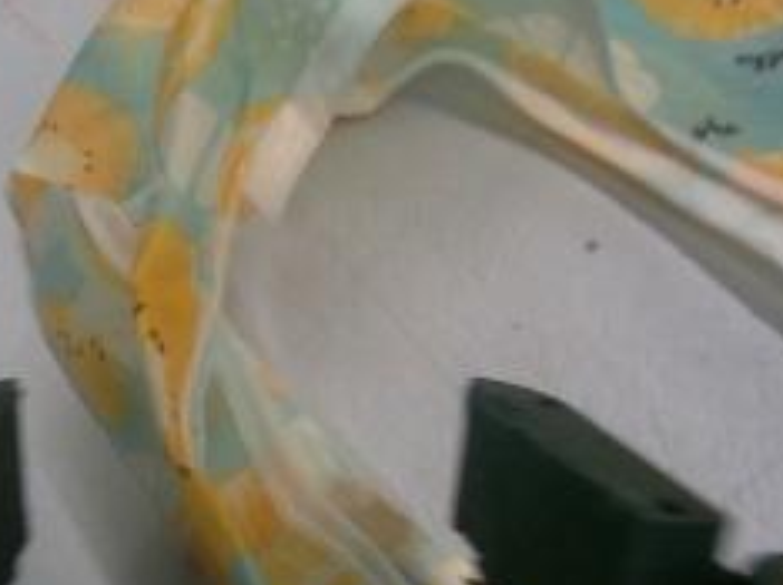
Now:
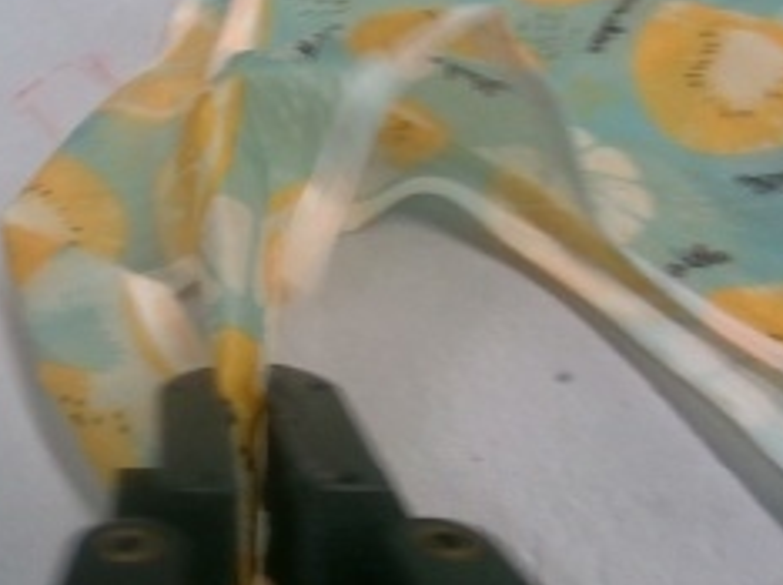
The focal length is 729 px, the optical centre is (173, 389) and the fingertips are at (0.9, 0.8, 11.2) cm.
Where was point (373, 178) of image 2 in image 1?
[384, 62]
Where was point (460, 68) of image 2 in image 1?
out of view
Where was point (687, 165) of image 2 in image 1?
[686, 50]
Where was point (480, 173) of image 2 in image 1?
[496, 47]
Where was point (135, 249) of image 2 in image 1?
[145, 159]
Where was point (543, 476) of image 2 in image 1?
[585, 338]
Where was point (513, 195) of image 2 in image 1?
[529, 70]
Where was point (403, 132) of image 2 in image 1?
[410, 18]
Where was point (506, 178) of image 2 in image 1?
[521, 54]
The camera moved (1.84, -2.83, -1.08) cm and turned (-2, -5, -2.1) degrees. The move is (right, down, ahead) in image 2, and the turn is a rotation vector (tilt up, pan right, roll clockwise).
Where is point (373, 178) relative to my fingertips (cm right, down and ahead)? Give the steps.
Match in image 1: (384, 62)
Lens distortion: small
With the camera's turn undone = (384, 62) rotated by (2, 5, 2.1) degrees = (472, 30)
Disparity in y = 30 - 178 = -148 px
Pixels from centre = 30 - 389 = -359 px
Depth = (focal length * move down - pixels from centre * move ahead) / disparity = (729 * (-2.83) - (-359) * (-1.08)) / (-148) = (-2063.07 - 387.72) / (-148) = -2450.79 / (-148) = 16.6 cm
Right of the camera = (x - centre x) * depth / focal length = (373 - 173) * 16.6 / 729 = 4.6 cm
Down from the camera = (y - centre y) * depth / focal length = (178 - 389) * 16.6 / 729 = -4.8 cm
From the fingertips = (right, down, depth) - fingertips = (4.6, -4.8, 16.6) - (0.9, 0.8, 11.2) = (3.7, -5.6, 5.4) cm
Would closing now pinch that exact spot? no
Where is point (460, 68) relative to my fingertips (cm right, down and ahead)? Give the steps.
Match in image 1: out of view, so can't triangulate
Depth by eye: about 14.8 cm
Right of the camera = (x - centre x) * depth / focal length = (460 - 173) * 14.8 / 729 = 5.8 cm
Down from the camera = (y - centre y) * depth / focal length = (68 - 389) * 14.8 / 729 = -6.5 cm
From the fingertips = (right, down, depth) - fingertips = (5.8, -6.5, 14.8) - (0.9, 0.8, 11.2) = (4.9, -7.3, 3.6) cm
Would closing now pinch that exact spot? no
